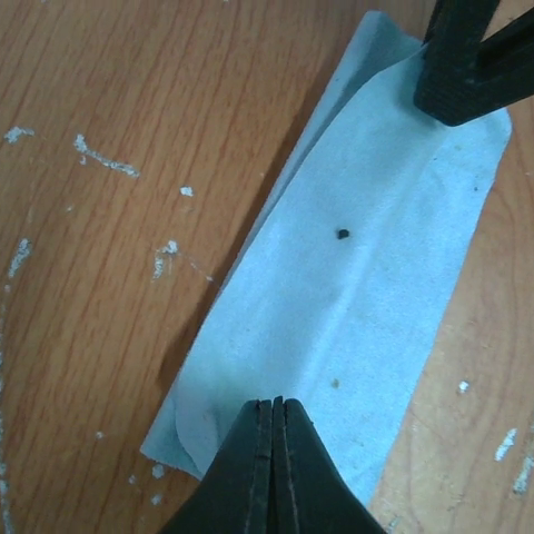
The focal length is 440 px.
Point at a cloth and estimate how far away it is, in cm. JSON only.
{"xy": [320, 319], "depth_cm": 11.1}
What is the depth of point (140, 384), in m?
0.112
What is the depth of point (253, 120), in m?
0.128
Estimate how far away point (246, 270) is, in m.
0.112
